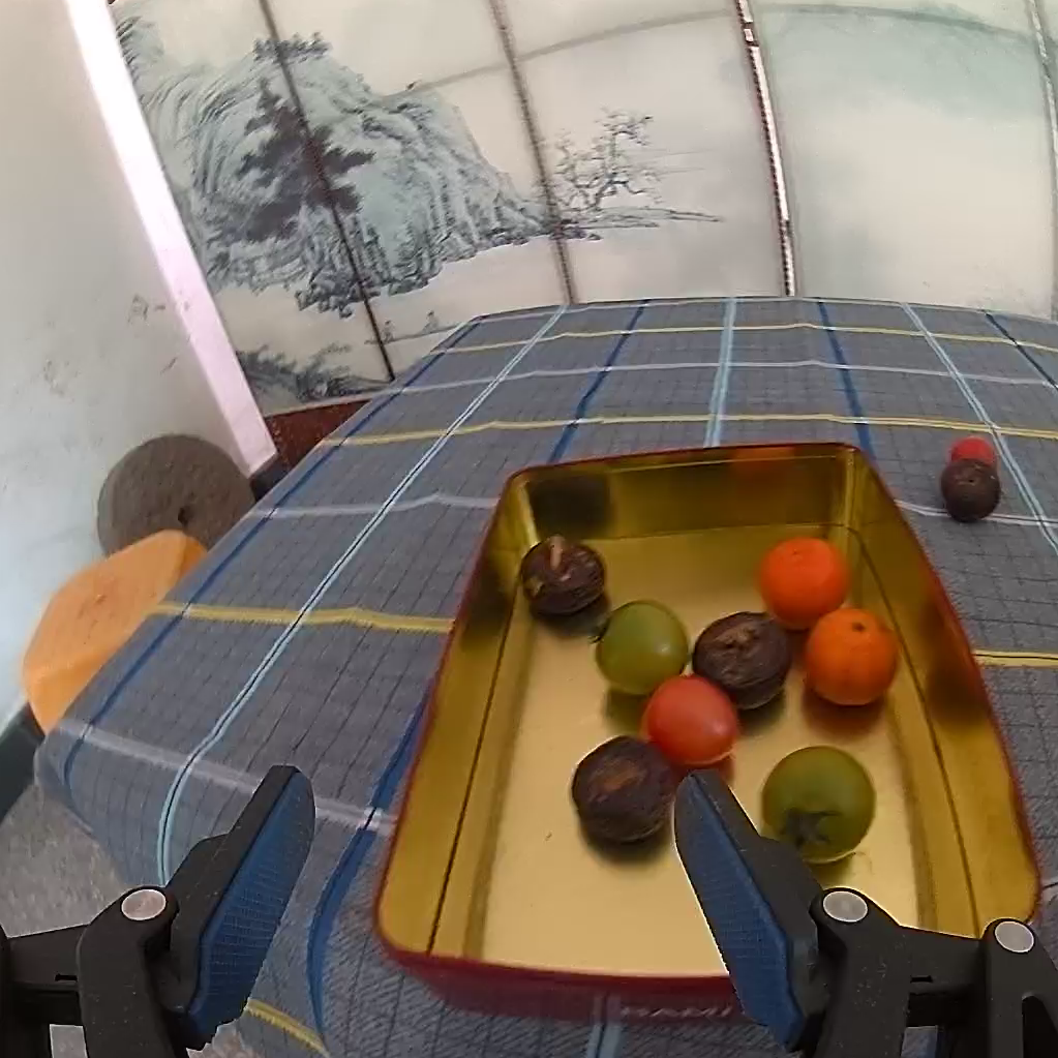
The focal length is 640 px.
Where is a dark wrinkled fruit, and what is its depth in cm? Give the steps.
Location: (623, 783)
Endpoints: (610, 842), (634, 738)
Size in the image = √((634 - 610)² + (842 - 738)²) = 107 px
Physical size ≈ 3.5 cm
Depth = focal length × physical size / size in the image = 640 × 3.5 / 107 = 20.9 cm
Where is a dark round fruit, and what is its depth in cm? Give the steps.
Location: (560, 573)
Endpoints: (525, 590), (600, 558)
Size in the image = √((600 - 525)² + (590 - 558)²) = 82 px
Physical size ≈ 3.7 cm
Depth = focal length × physical size / size in the image = 640 × 3.7 / 82 = 28.9 cm
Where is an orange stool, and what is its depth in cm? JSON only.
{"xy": [88, 620], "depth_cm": 76.3}
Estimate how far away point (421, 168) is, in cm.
109.9
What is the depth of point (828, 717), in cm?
21.3
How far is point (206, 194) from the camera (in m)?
1.261
